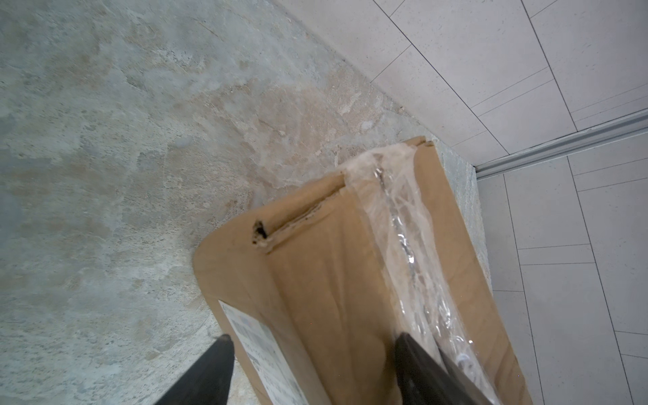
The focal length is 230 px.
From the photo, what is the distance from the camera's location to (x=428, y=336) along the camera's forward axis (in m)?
0.107

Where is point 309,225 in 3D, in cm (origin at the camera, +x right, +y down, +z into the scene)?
(-0.1, 0.3, 7.4)

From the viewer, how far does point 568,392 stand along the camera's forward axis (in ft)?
1.529

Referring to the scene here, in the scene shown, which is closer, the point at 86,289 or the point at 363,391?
the point at 363,391

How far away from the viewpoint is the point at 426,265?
11.5cm

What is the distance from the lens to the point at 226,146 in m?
0.229

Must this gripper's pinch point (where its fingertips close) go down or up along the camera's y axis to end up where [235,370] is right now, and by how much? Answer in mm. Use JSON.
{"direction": "down", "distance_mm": 74}

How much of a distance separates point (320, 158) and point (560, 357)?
2.158 ft

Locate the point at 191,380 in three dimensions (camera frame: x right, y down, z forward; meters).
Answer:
(-0.037, 0.046, 0.068)

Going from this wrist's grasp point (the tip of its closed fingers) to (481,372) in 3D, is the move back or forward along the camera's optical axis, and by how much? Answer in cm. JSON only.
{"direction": "forward", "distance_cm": 3.4}

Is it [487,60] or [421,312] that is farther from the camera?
[487,60]

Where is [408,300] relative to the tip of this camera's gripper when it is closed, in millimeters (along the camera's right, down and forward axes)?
(44, -15, 8)

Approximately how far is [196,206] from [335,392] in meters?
0.181

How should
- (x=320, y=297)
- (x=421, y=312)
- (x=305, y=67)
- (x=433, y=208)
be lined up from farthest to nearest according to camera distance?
(x=305, y=67), (x=433, y=208), (x=421, y=312), (x=320, y=297)

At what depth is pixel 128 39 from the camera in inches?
7.75

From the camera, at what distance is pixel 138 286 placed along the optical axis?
169mm

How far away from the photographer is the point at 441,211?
134 mm

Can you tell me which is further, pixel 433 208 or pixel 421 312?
pixel 433 208

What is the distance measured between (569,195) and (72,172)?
0.850m

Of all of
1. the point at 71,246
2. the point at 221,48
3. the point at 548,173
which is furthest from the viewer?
the point at 548,173

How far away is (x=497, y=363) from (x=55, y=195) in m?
0.309

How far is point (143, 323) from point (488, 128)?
2.302ft

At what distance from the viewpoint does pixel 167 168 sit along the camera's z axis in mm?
195

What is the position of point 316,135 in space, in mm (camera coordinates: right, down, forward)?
(4, -101, 305)

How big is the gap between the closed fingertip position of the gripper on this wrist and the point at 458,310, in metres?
0.088

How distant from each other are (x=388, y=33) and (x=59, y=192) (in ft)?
1.452

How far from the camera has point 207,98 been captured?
22.7 cm
